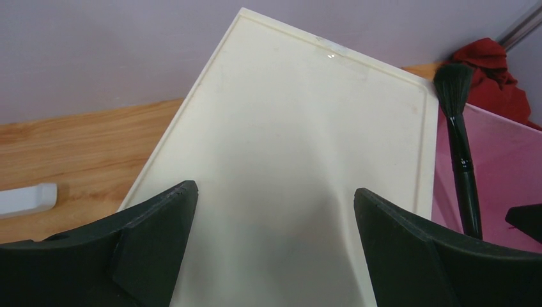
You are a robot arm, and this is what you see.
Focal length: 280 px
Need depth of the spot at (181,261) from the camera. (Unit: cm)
13.8
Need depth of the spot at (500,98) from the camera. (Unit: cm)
50.3
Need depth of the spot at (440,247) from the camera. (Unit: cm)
7.2
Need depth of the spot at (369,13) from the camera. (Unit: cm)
40.5
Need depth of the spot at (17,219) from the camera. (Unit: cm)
33.8
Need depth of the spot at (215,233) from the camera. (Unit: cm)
14.6
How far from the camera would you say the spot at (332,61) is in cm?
20.8
